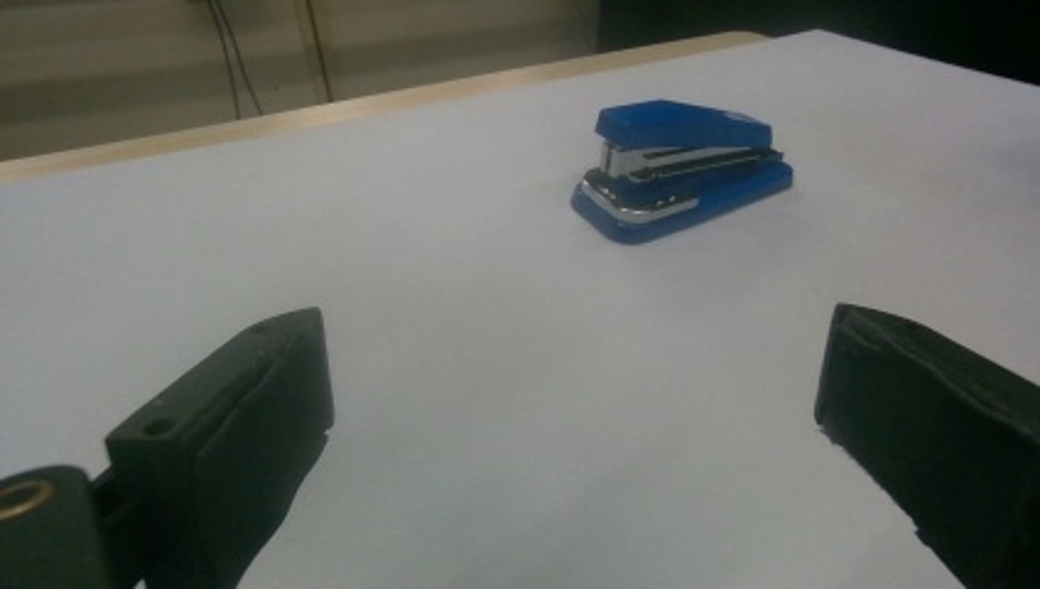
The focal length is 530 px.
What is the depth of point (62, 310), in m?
0.235
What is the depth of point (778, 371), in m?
0.210
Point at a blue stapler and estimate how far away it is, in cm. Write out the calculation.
Location: (690, 163)
Opposite edges: (576, 191), (769, 127)
Apparent span = √((769 − 576)² + (191 − 127)²) = 203 px
Physical span ≈ 11.6 cm
Depth = focal length × physical span / apparent span = 530 × 11.6 / 203 = 30.3 cm
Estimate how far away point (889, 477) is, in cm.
7.7
